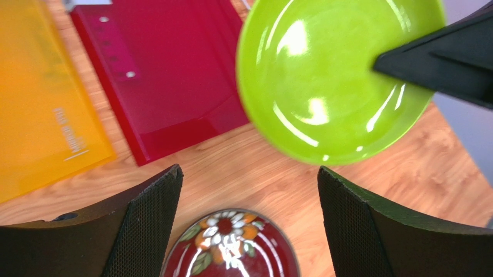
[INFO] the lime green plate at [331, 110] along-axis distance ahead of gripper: 6.4 cm
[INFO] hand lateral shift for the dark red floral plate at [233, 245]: 1.8 cm left
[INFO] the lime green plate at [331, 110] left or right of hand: right
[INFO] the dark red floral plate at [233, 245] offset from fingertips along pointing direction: 1.0 cm
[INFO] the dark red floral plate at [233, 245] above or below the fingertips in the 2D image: below
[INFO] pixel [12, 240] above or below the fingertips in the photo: below
